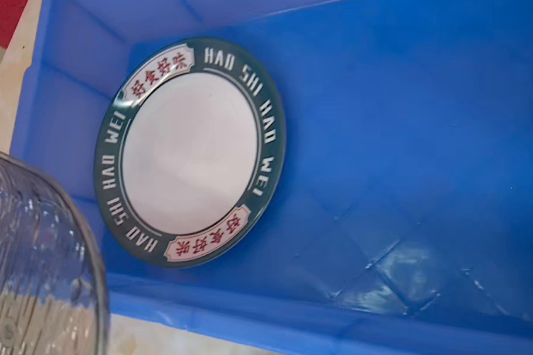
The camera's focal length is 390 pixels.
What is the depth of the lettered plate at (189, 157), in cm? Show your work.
True size ≈ 17.7 cm
Opposite edges: (126, 248), (253, 58)
Size in pixels = √((253 − 126)² + (248 − 58)²) = 229 px
Distance = focal length × true size / size in pixels = 390 × 17.7 / 229 = 30.1 cm
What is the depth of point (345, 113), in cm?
28.1
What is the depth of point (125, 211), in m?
0.345
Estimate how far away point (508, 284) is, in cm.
21.9
